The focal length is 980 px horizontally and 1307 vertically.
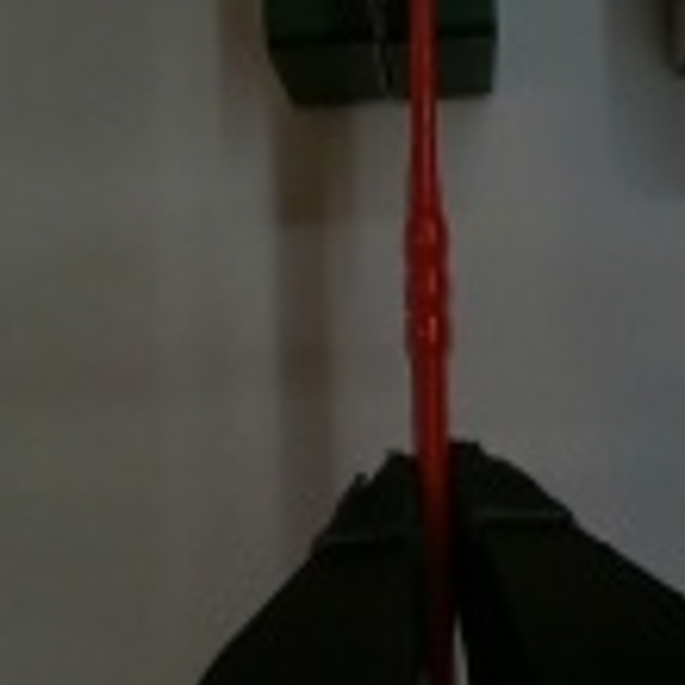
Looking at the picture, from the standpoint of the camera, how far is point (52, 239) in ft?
0.652

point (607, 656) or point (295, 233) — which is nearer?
point (607, 656)

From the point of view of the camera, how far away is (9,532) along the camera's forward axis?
199 millimetres

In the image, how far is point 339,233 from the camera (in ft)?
0.633

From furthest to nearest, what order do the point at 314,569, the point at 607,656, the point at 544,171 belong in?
the point at 544,171
the point at 314,569
the point at 607,656

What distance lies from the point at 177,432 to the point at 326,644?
10.9 centimetres

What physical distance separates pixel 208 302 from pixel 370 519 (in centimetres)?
8.8

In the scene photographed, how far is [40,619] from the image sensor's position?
0.198m

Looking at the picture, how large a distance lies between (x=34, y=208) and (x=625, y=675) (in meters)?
0.152

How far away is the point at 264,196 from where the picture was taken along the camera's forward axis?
0.195 metres

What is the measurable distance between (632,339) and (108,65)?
11.1 cm

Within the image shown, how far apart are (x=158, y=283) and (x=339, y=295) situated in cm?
3.6

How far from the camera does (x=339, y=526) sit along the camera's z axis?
114 millimetres

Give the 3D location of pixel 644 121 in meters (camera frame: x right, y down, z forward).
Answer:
(0.058, -0.032, 0.187)

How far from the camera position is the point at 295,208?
0.636ft

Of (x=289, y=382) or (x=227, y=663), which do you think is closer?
(x=227, y=663)

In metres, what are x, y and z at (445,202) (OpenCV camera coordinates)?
(0.020, -0.020, 0.190)

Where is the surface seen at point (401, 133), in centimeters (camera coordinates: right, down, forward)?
(1.2, -3.0, 19.2)

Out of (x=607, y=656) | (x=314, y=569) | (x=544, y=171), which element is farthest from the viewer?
(x=544, y=171)

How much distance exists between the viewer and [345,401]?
192 millimetres

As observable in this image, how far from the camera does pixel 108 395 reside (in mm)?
197

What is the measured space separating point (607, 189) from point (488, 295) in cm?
2.7

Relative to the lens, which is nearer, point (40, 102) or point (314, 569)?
point (314, 569)
